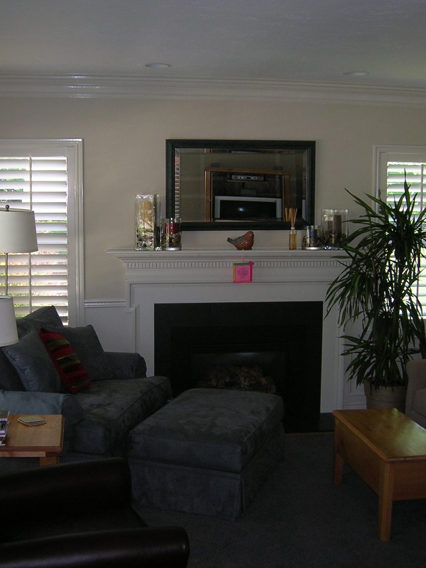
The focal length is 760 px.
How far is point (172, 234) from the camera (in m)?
5.43
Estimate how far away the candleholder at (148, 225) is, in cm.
546.5
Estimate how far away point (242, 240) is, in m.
5.23
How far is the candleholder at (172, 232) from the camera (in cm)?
550.1
